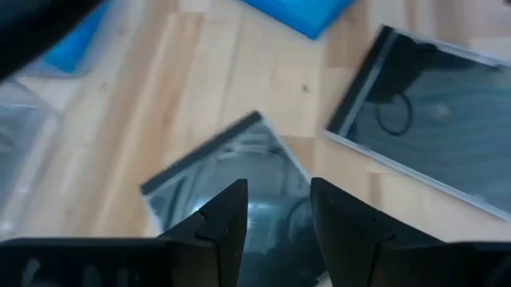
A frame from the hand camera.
How far must I push the gripper forward so the fingertips line up with the blue case at (307,15) in millimeters?
Answer: 204 mm
Sideways distance, fingertips to the blue case at (307,15) in millimeters?
Answer: Right 42 mm
wrist view, how much up or down to line the jaws with the blue case at (307,15) in millimeters?
Answer: Up 93 mm
